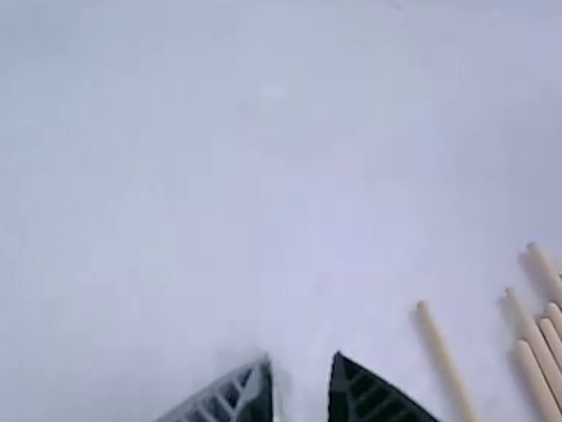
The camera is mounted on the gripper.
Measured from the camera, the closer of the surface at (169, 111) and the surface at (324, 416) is the surface at (324, 416).
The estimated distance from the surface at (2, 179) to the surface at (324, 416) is 0.205 m.
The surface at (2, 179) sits 0.339 m from the camera.
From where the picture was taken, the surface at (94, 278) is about 0.284 m away.
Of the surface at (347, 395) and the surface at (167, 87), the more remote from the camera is the surface at (167, 87).
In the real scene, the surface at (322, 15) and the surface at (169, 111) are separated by 0.120 m, point to point.
